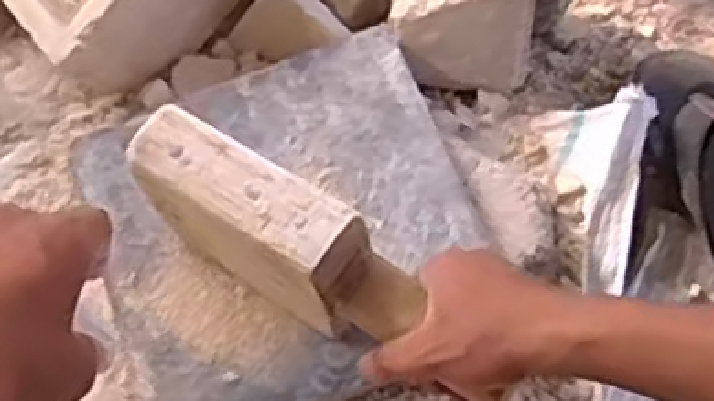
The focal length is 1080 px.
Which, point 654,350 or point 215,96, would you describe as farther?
point 215,96

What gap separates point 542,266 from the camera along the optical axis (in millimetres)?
715

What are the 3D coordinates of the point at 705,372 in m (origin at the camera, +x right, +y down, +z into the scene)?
(0.155, 0.077, 0.474)

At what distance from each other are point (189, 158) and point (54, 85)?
0.26 metres

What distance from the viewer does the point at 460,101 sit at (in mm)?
820

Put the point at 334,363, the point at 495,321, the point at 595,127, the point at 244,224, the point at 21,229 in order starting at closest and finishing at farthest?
the point at 21,229, the point at 495,321, the point at 244,224, the point at 334,363, the point at 595,127

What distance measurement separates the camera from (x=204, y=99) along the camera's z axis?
2.533 ft

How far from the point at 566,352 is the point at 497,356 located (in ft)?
0.13

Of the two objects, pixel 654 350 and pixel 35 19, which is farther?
pixel 35 19

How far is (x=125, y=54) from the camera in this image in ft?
2.63

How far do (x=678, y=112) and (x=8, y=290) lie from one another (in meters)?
0.54

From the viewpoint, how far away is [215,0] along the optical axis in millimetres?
824

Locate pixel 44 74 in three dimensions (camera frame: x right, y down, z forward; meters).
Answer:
(-0.239, -0.097, 0.848)

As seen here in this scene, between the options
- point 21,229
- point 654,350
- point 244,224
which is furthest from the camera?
point 244,224

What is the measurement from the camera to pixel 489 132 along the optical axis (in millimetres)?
822

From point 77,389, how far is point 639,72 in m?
0.55

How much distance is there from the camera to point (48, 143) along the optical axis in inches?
32.27

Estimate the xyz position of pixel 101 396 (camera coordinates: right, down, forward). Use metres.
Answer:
(-0.158, 0.122, 0.678)

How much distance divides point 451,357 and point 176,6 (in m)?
0.38

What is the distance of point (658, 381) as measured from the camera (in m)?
0.50

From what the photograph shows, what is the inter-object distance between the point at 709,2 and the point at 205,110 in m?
0.42

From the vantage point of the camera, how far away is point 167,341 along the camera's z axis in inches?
27.25

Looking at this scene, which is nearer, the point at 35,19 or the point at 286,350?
the point at 286,350
